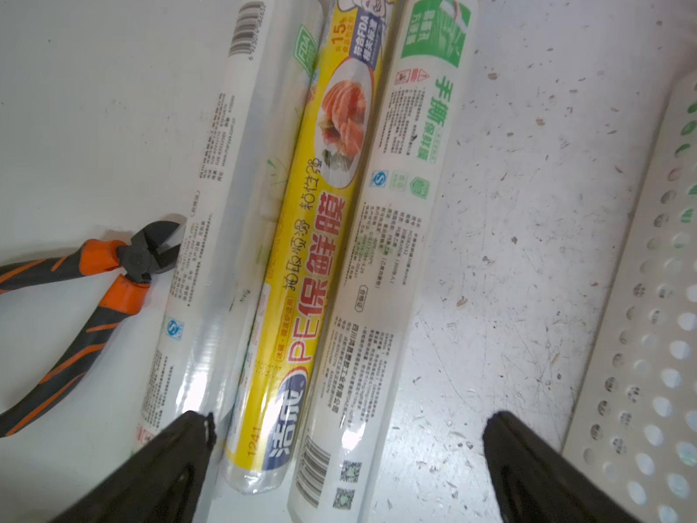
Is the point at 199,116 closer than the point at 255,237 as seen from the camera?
No

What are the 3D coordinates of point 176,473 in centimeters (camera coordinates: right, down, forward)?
(-4.7, 5.5, 8.1)

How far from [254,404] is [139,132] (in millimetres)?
182

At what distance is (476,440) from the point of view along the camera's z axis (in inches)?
7.95

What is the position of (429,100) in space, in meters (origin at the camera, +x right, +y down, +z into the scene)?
(0.043, -0.080, 0.154)

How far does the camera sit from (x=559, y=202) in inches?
8.12

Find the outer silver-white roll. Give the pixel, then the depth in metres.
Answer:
[212, 253], 0.149 metres

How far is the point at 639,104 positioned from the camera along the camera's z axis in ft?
0.69

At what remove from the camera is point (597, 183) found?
207 millimetres

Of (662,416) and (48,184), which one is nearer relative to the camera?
(662,416)

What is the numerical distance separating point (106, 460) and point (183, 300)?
134 mm

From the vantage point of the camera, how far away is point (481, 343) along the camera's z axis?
0.20m

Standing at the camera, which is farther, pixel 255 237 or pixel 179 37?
pixel 179 37

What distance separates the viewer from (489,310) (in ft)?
0.67

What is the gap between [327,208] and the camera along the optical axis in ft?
0.53

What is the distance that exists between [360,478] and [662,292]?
0.660 feet

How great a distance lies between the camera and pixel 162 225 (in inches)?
7.31

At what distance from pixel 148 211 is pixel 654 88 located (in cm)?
36.5
